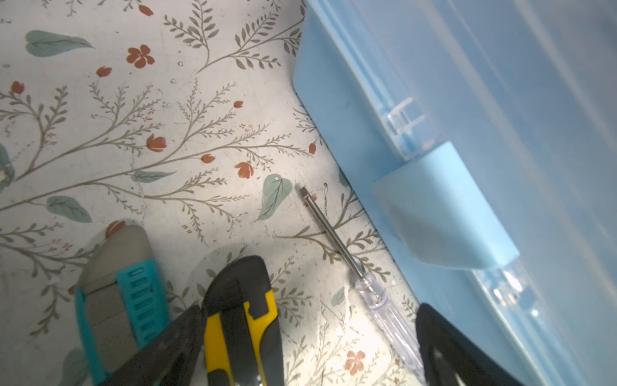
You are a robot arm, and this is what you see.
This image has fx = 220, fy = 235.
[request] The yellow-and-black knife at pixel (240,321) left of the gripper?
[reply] yes
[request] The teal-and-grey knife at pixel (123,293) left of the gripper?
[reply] yes
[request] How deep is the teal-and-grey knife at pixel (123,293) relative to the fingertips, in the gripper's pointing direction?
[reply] That'd be 1.4cm.
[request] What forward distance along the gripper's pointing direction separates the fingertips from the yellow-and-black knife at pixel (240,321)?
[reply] 1.2cm or so.
